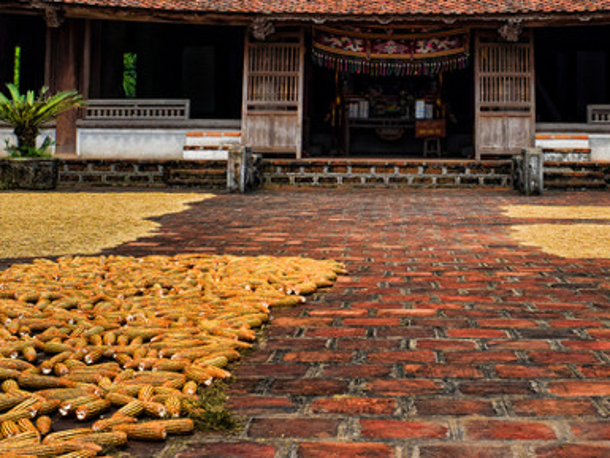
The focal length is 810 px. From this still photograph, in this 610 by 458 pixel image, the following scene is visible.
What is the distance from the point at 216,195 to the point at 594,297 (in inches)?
325

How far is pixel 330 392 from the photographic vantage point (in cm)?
255

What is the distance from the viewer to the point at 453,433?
2177 mm

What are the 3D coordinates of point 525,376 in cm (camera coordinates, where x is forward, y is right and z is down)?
(265, 72, 47)

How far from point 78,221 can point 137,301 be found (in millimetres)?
4381

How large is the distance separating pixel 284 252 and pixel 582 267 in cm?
196

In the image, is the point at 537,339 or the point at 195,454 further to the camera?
the point at 537,339

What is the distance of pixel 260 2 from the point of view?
1417 centimetres

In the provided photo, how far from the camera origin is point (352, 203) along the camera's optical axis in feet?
32.9

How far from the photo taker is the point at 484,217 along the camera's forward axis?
8110 mm

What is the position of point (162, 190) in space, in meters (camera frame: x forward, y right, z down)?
(12.69, -2.14, -0.63)

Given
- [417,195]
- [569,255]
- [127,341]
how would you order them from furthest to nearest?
[417,195], [569,255], [127,341]

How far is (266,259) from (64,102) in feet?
32.1

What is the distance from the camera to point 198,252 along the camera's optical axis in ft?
18.0

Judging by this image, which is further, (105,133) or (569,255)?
(105,133)

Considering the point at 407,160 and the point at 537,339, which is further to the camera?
the point at 407,160

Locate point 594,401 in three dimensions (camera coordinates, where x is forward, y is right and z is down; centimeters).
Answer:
(240, 86, 50)

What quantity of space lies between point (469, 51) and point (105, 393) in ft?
43.4

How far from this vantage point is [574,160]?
13663mm

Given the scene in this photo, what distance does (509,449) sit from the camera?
2058 mm

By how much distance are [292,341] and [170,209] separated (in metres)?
6.16

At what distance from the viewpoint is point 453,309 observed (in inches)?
145

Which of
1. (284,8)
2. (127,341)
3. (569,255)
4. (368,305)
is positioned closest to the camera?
(127,341)
